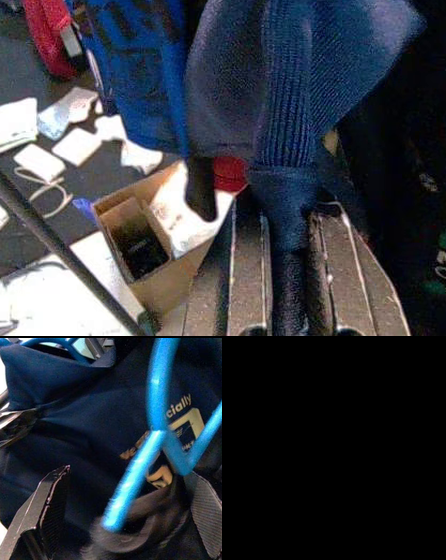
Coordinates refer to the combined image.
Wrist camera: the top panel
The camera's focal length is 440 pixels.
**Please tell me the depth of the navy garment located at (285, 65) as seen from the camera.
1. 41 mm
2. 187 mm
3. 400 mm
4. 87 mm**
4

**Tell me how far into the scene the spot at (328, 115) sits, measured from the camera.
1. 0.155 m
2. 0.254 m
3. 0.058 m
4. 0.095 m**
4

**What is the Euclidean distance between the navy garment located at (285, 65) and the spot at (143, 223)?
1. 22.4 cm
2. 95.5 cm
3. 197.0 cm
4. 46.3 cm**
2

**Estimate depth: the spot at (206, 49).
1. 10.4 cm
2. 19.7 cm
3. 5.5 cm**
1

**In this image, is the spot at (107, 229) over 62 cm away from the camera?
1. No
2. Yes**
2

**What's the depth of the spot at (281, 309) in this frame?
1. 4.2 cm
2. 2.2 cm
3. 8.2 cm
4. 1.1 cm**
3

